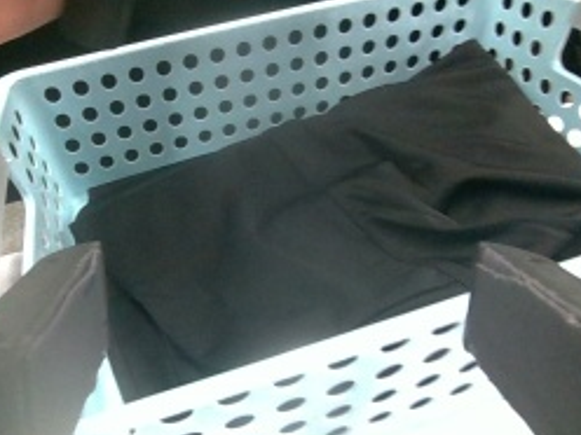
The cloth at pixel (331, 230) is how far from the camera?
23.6 cm
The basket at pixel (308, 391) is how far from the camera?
13.7 cm
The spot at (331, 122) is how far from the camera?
28.2 cm
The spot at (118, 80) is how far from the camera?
26.8 cm
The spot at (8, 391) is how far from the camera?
6.1 cm
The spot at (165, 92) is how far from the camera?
28.5 cm
